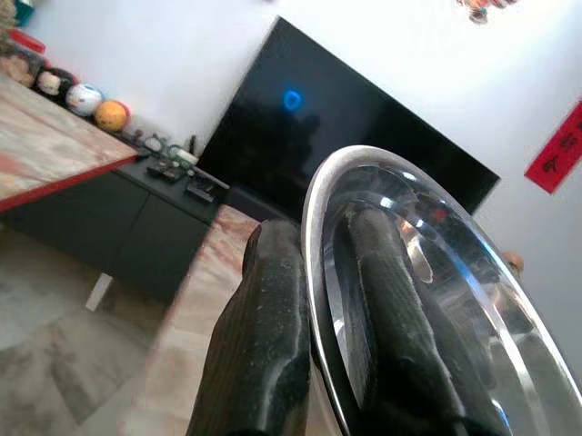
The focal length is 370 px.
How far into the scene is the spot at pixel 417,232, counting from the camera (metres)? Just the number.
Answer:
0.185
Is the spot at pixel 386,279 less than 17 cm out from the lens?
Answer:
Yes.
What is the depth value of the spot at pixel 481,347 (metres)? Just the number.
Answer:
0.173
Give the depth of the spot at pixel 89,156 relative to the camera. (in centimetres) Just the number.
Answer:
66.3
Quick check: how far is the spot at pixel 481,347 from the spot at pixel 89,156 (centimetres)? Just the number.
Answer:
69.4
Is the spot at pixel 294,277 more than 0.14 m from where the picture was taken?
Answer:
No.
